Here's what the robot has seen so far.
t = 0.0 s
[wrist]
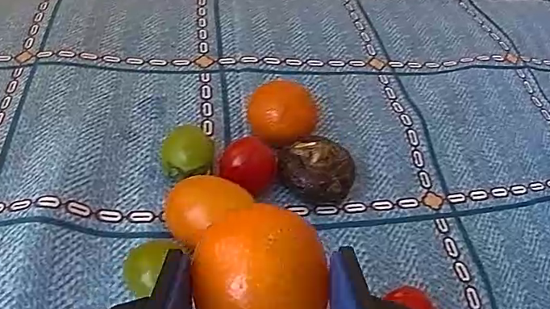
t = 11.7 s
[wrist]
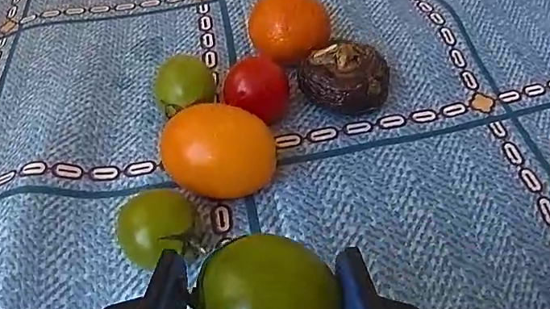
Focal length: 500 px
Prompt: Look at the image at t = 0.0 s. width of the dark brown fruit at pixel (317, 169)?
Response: Roughly 4.1 cm

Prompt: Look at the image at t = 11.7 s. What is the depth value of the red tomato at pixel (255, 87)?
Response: Roughly 20.8 cm

